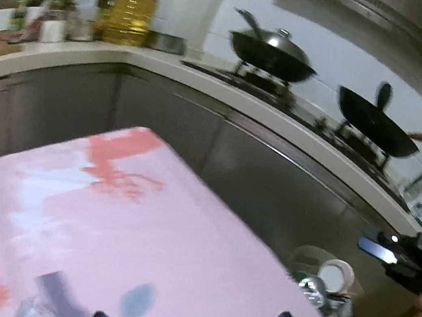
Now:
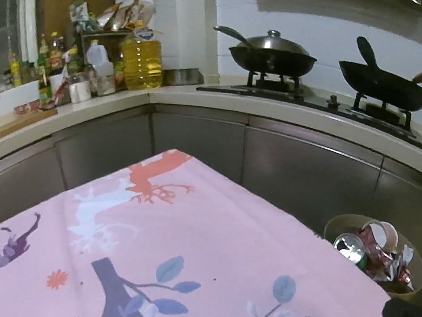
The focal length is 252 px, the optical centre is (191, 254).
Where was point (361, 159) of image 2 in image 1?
[329, 187]
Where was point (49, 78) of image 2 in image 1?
[26, 9]
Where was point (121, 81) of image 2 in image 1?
[100, 30]
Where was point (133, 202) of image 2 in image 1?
[92, 190]
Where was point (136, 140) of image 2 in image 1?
[96, 99]
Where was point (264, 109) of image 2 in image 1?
[250, 108]
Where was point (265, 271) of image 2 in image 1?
[238, 314]
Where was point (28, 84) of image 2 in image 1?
[2, 11]
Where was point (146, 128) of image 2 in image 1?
[110, 88]
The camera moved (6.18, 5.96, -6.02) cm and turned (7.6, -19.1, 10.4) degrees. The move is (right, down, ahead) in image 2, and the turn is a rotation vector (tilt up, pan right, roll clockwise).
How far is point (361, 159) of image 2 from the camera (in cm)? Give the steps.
In image 1: (329, 187)
Lens distortion: too large to triangulate
Depth ≈ 46.1 cm
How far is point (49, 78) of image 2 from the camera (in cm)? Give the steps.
In image 1: (26, 9)
Lens distortion: too large to triangulate
Depth ≈ 77.7 cm
